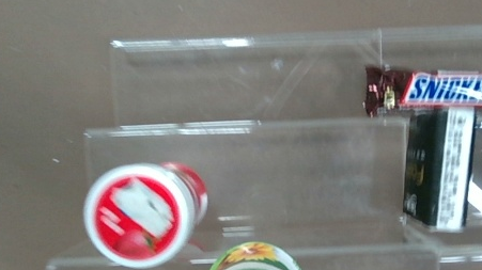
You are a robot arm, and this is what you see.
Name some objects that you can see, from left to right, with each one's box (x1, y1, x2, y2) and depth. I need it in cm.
1. red and white container: [83, 162, 207, 268]; 21.4 cm
2. black box: [403, 108, 476, 232]; 25.0 cm

